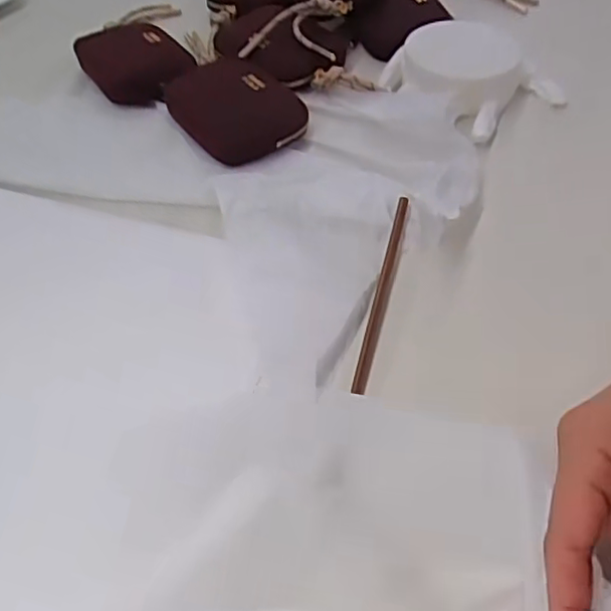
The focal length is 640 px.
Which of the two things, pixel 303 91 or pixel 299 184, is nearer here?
pixel 299 184

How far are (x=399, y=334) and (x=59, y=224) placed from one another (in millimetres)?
249

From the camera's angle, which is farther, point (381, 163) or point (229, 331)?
point (381, 163)

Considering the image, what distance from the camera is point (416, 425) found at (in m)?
0.30

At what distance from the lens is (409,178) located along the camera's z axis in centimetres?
44.1

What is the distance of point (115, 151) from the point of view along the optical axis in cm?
53.2

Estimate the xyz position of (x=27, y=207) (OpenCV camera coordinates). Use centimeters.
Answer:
(-19.8, -7.0, 45.6)

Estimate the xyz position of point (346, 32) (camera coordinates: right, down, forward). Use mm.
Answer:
(38, -255, 600)

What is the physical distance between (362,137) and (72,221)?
22.0 centimetres

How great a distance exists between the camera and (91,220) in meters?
0.44

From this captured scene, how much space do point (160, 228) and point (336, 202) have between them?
12.0 cm

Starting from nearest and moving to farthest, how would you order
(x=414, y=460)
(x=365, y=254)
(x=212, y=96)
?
(x=414, y=460), (x=365, y=254), (x=212, y=96)

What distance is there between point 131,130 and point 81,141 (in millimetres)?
43

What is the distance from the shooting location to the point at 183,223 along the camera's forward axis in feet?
1.42

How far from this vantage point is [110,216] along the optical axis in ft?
1.45

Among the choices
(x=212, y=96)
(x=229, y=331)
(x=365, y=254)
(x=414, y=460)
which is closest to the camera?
(x=414, y=460)

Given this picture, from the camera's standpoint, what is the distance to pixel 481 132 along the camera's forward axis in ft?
1.58

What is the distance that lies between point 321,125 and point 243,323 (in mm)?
218

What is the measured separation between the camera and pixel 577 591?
23.9 centimetres

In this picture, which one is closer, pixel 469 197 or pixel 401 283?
pixel 401 283

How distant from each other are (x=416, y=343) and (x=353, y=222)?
108 millimetres

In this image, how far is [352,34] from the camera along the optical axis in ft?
1.98

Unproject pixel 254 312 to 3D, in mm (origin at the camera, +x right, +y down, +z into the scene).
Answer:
(-29, 4, 366)
